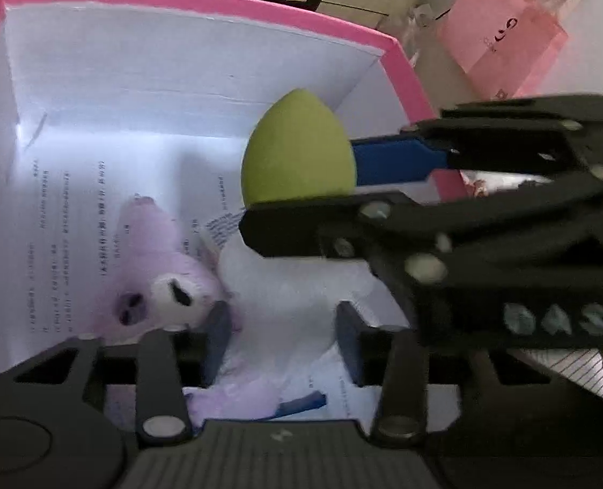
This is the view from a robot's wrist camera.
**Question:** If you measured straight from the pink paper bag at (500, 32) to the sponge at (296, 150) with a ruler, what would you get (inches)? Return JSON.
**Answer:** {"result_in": 37.4}

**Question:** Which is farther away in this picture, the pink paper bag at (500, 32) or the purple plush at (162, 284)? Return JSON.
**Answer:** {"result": "pink paper bag"}

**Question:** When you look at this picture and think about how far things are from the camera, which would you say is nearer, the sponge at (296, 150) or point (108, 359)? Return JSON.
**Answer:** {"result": "point (108, 359)"}

